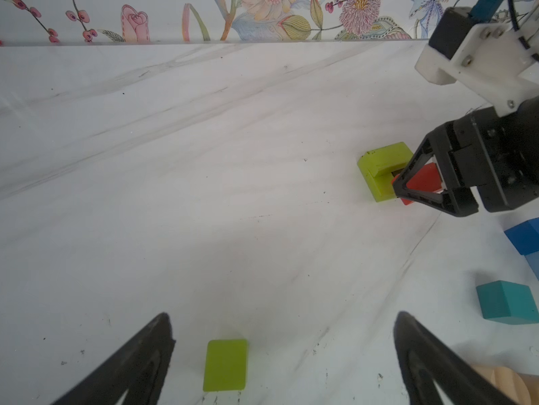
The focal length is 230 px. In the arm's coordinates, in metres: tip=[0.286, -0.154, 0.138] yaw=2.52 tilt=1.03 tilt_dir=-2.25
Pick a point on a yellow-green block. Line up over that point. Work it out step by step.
Yellow-green block: pixel (225, 372)
Spot straight below the gripper: (268, 340)
Error right in the picture ≈ -0.033 m
Error up in the picture ≈ -0.020 m
Picture right, in the arm's axes = (cos(yaw), sin(yaw)) = (cos(2.52), sin(2.52)) = (-0.813, 0.582)
Picture up, in the arm's axes = (-sin(yaw), cos(yaw)) = (-0.582, -0.813)
Move = error right · picture right + error up · picture up = -0.033 · (-0.813, 0.582) + (-0.020) · (-0.582, -0.813) = (0.038, -0.003) m
Goal = tip + move = (0.286, -0.154) + (0.038, -0.003) = (0.324, -0.157) m
Length of the move = √(0.038² + (-0.003)²) = 0.038 m
Lined up before moving (within 0.02 m)? 0.038 ≥ 0.02, so no
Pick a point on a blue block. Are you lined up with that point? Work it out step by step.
Blue block: pixel (533, 235)
Spot straight below the gripper: (268, 340)
Error right in the picture ≈ 0.294 m
Error up in the picture ≈ 0.091 m
Picture right, in the arm's axes = (cos(yaw), sin(yaw)) = (cos(2.52), sin(2.52)) = (-0.813, 0.582)
Picture up, in the arm's axes = (-sin(yaw), cos(yaw)) = (-0.582, -0.813)
Move = error right · picture right + error up · picture up = 0.294 · (-0.813, 0.582) + 0.091 · (-0.582, -0.813) = (-0.292, 0.097) m
Goal = tip + move = (0.286, -0.154) + (-0.292, 0.097) = (-0.006, -0.057) m
Length of the move = √((-0.292)² + 0.097²) = 0.308 m
Lined up (within 0.02 m)? 0.308 ≥ 0.02, so no
